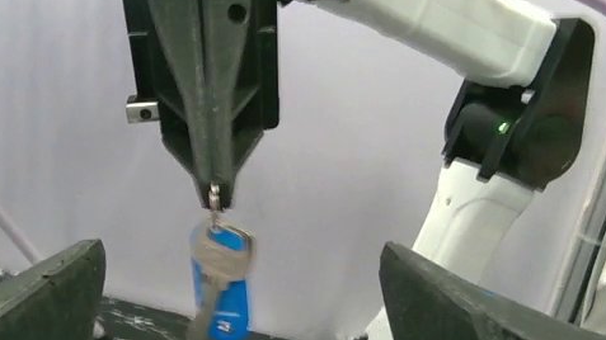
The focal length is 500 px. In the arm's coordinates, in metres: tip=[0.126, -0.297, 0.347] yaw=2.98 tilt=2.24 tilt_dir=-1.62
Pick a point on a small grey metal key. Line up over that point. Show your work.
Small grey metal key: at (224, 265)
Where the gripper would land: below the picture
Gap right in the picture ≈ -0.004 m
Gap up in the picture ≈ 0.027 m
Picture right, in the arm's axes = (cos(yaw), sin(yaw)) = (cos(2.98), sin(2.98)) = (-0.987, 0.161)
Picture up, in the arm's axes = (-sin(yaw), cos(yaw)) = (-0.161, -0.987)
Move = gap right · picture right + gap up · picture up = -0.004 · (-0.987, 0.161) + 0.027 · (-0.161, -0.987) = (0.000, -0.027) m
Target = tip + move = (0.126, -0.297) + (0.000, -0.027) = (0.126, -0.324) m
Distance to move = √(0.000² + (-0.027)²) = 0.027 m
Lined up to begin with (within 0.02 m)? 0.027 ≥ 0.02, so no
